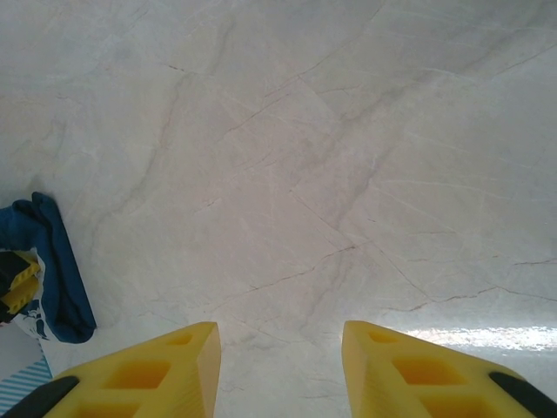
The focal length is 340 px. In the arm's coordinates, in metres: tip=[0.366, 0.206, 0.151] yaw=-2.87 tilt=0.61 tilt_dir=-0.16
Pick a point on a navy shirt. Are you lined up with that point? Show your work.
Navy shirt: at (59, 270)
Spot straight below the gripper: (401, 225)
Offset right in the image ~ -0.415 m
Offset up in the image ~ -0.112 m
Image right, in the arm's axes = (cos(yaw), sin(yaw)) = (cos(-2.87), sin(-2.87)) = (-0.963, -0.268)
Image up, in the arm's axes = (-sin(yaw), cos(yaw)) = (0.268, -0.963)
Move = offset right * image right + offset up * image up = -0.415 * (-0.963, -0.268) + (-0.112) * (0.268, -0.963) = (0.370, 0.219) m
New position = tip + move = (0.366, 0.206) + (0.370, 0.219) = (0.736, 0.425) m
Distance to move = sqrt(0.370**2 + 0.219**2) = 0.430 m
Lined up (within 0.02 m)? 0.430 >= 0.02, so no
